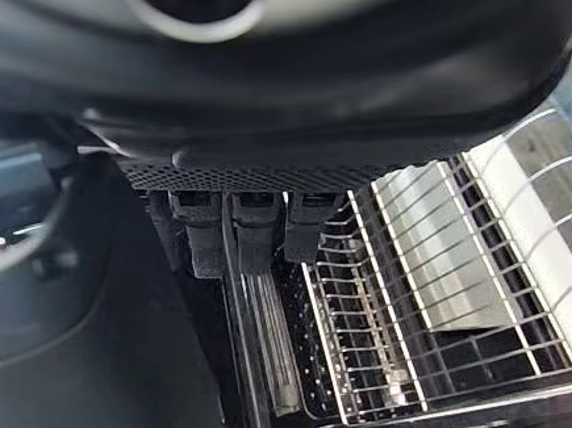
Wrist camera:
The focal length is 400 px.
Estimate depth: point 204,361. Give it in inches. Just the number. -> 3.2
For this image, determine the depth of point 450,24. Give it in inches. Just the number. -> 2.0
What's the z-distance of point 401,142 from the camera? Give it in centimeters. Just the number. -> 6.7
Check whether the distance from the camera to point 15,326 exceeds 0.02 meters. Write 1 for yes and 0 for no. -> 1
